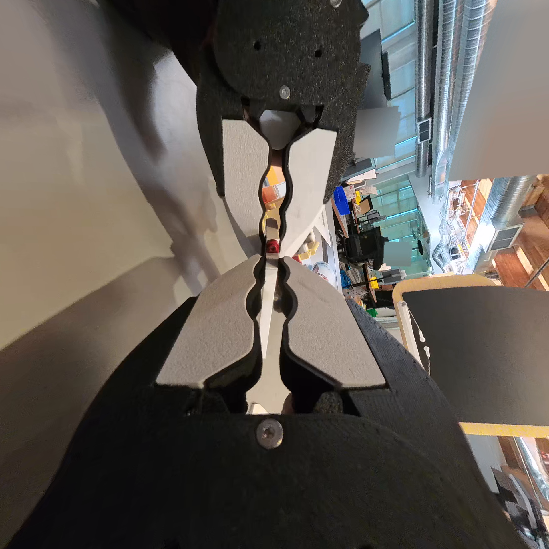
Identify the one closer to the camera: the surface at (531, 266) or the surface at (270, 266).
the surface at (270, 266)
Identify the one closer to the camera: the surface at (165, 221) or the surface at (51, 174).
the surface at (51, 174)
Identify the one closer to the camera: the surface at (168, 23) or the surface at (71, 358).
the surface at (71, 358)
Measure the surface at (168, 23) to the surface at (165, 221), straight line. No need to be exact.
0.14m
